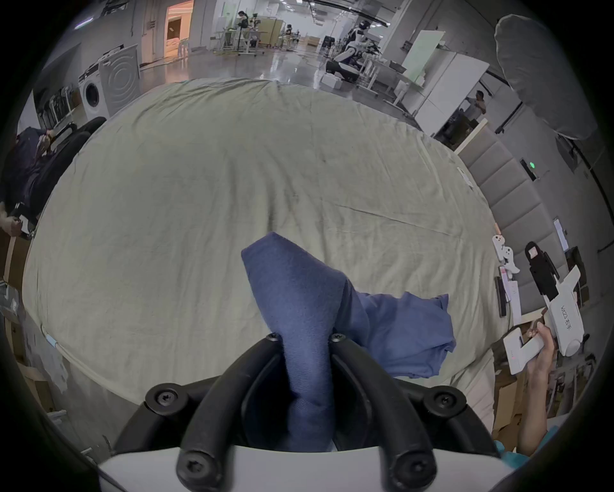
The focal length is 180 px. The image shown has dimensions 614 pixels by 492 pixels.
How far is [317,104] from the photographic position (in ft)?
1.868

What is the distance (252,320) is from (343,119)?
0.686 metres

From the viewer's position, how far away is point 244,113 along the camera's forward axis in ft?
1.414

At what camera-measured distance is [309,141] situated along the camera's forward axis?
0.428 metres

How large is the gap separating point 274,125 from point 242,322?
18.95 inches

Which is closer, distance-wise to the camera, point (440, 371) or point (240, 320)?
point (240, 320)

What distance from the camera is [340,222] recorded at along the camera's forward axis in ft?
1.092

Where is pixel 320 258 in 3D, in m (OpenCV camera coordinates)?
(0.021, 0.020, 0.291)

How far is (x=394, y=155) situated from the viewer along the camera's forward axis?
530 millimetres

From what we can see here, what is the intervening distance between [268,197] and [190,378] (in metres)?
0.312

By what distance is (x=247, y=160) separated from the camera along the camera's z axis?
1.125 feet

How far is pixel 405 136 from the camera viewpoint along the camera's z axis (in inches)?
26.30

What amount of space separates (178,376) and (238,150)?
43.2 centimetres

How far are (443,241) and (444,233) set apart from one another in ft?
0.130

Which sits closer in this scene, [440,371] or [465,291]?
[440,371]

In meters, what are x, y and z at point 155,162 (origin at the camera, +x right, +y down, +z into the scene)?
(-0.339, -0.188, 0.285)

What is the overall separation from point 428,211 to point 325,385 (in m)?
0.529

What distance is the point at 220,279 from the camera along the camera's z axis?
0.235 m

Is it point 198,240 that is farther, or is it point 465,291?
point 465,291

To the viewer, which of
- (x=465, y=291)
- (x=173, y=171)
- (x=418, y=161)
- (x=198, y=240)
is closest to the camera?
(x=198, y=240)

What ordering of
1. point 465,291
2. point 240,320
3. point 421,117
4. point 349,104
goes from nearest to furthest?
point 240,320 → point 465,291 → point 349,104 → point 421,117

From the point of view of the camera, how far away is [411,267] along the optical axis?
0.338 metres

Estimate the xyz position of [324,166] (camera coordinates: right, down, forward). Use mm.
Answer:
(40, -184, 393)
